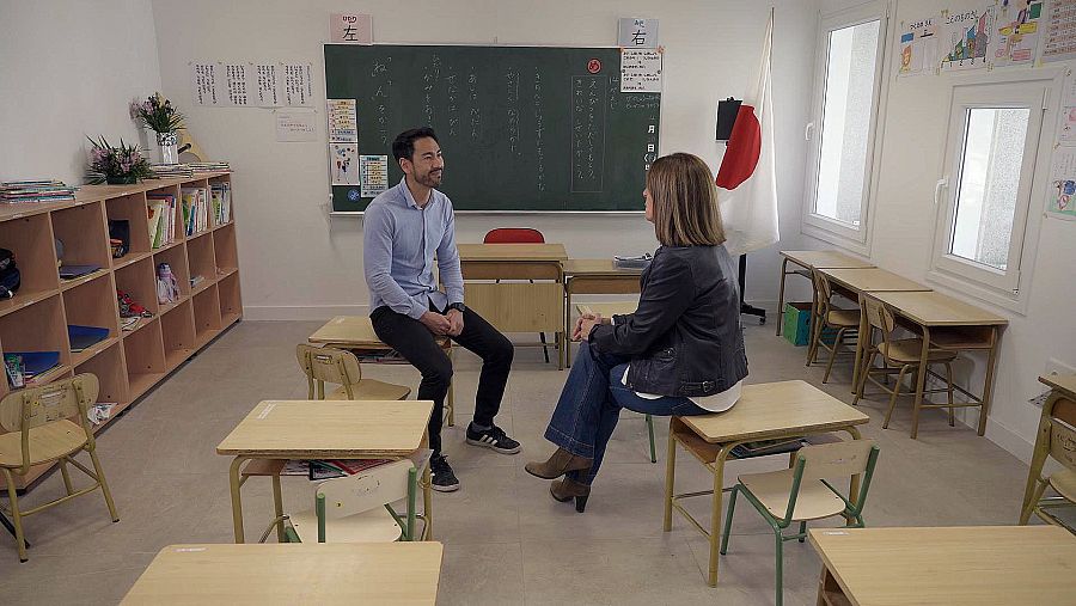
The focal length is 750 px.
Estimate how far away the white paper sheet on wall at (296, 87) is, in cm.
600.0
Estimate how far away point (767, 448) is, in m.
2.738
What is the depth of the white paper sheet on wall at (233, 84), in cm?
598.0
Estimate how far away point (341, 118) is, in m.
6.078
